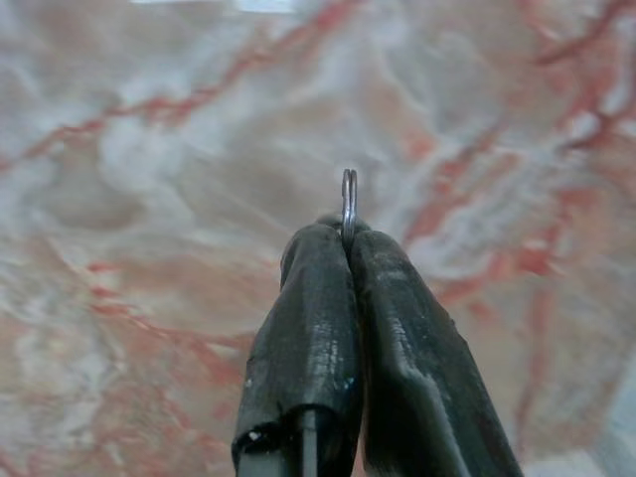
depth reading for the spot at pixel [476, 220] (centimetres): 35.9
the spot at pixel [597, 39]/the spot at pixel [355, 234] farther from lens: spot at pixel [597, 39]
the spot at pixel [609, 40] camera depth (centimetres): 30.5
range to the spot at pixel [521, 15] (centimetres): 28.2
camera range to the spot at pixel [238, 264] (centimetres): 33.1
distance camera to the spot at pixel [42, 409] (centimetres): 36.5
